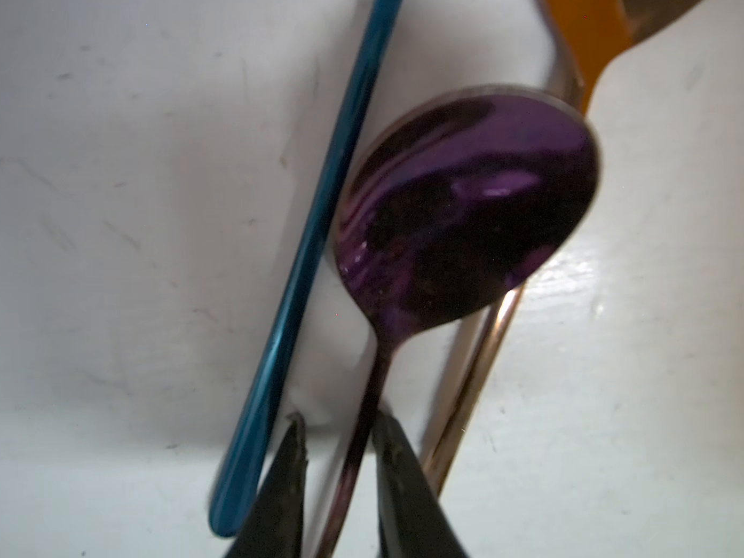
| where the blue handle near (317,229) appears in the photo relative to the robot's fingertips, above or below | above |
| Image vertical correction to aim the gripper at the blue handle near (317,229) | up |
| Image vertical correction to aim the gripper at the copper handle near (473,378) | up |
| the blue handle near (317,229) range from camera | 0.075 m |
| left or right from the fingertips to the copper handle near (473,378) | right |
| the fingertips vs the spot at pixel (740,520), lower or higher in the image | higher |
